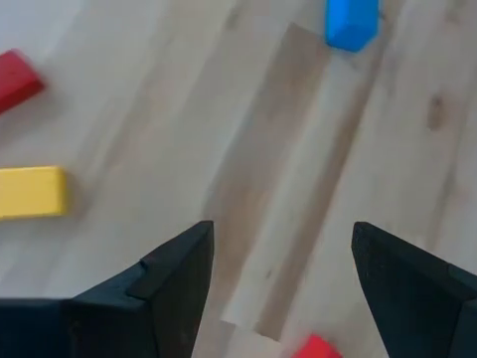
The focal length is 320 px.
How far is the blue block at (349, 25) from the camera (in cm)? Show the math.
Physical size ≈ 4.0 cm
Edges: (326, 25), (378, 25)
Size in pixels = 378 - 326 = 52 px
Distance from the camera = focal length * physical size / size in pixels = 320 * 4.0 / 52 = 24.6 cm
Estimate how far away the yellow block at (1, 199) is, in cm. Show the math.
Physical size ≈ 2.9 cm
Edges: (0, 169), (3, 219)
Size in pixels = sqrt((3 - 0)^2 + (219 - 169)^2) = 50 px
Distance from the camera = focal length * physical size / size in pixels = 320 * 2.9 / 50 = 18.6 cm
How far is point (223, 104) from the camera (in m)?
0.238
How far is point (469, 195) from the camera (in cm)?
28.1
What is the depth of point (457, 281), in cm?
6.7
